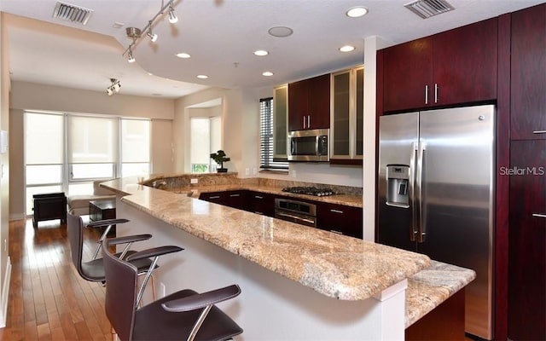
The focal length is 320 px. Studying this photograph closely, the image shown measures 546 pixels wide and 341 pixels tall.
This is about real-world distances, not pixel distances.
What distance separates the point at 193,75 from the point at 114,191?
220 centimetres

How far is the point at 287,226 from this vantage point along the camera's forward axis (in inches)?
52.4

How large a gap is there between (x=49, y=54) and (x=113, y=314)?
16.1ft

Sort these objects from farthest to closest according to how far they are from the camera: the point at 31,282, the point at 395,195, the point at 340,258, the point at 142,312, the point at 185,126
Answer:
the point at 185,126, the point at 31,282, the point at 395,195, the point at 142,312, the point at 340,258

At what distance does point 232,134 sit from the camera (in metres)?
5.81

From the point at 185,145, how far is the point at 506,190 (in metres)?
6.86

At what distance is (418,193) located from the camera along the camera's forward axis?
2.63 m

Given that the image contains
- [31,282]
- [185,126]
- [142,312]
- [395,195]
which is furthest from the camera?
[185,126]

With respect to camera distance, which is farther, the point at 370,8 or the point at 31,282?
the point at 31,282

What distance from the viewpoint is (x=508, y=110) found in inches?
90.7

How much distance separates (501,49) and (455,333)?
2.11 meters

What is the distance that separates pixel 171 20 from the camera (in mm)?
2055

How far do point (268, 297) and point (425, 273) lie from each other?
65 cm

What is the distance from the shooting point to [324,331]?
3.29 feet

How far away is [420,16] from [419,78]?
491mm

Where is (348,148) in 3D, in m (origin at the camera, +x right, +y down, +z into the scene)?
(0.88, -0.25, 3.72)

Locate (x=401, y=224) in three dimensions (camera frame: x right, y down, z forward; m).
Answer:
(1.12, 0.47, 2.79)

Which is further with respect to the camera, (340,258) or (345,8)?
(345,8)

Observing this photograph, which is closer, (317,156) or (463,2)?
(463,2)

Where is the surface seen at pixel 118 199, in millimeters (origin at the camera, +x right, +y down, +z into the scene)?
(-1540, 284, 3178)

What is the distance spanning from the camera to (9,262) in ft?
12.0

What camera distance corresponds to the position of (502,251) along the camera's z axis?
7.63 feet

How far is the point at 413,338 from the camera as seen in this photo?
108 cm
